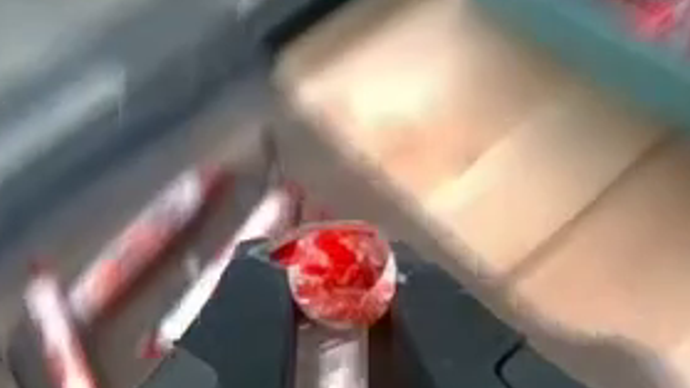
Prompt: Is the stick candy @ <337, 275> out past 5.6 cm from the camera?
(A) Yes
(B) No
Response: (A)

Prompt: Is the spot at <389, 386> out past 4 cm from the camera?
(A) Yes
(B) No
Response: (A)

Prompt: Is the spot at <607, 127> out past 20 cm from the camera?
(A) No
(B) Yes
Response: (B)

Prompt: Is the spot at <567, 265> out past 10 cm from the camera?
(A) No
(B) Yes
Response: (B)

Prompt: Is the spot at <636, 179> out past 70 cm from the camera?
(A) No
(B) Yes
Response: (A)

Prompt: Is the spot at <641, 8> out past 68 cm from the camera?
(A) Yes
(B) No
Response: (B)

